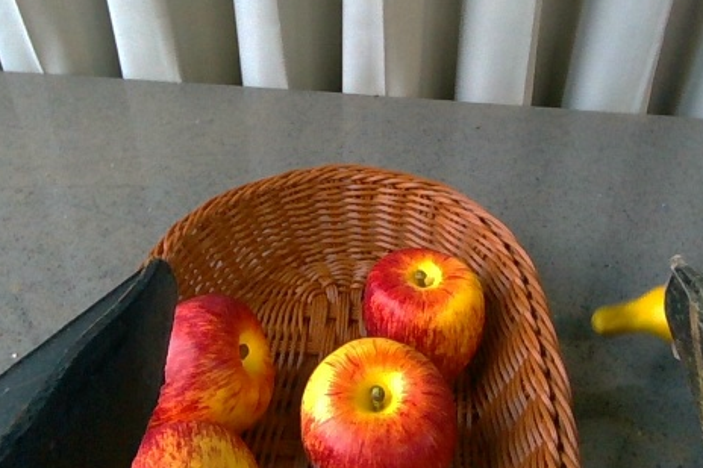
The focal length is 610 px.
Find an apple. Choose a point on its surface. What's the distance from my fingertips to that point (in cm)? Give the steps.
Where the fingertips would meet: at (411, 281), depth ~ 10.2 cm
Apple: at (379, 421), depth ~ 26.1 cm
Forward = object depth - fingertip depth = 26.1 - 10.2 = 15.9 cm
Right of the fingertips ~ 0.0 cm
Down from the fingertips ~ 9.5 cm
Distance = sqrt(forward**2 + right**2 + down**2) = sqrt(15.9**2 + 0.0**2 + 9.5**2) = 18.5 cm
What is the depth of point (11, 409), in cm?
6.5
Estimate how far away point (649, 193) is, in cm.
54.0
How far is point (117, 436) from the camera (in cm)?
8.1
